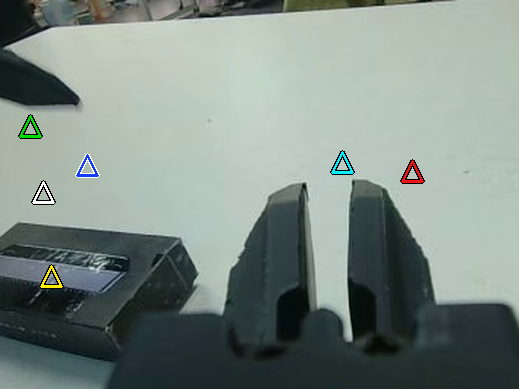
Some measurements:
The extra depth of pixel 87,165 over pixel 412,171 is 4.7 in.
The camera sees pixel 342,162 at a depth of 11.5 in.
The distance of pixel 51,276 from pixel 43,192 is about 6.0 in.
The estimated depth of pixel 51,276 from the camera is 8.8 in.
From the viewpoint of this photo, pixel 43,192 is 14.1 in away.
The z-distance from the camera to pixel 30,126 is 19.6 in.
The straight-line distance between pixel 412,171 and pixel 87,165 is 10.3 in.
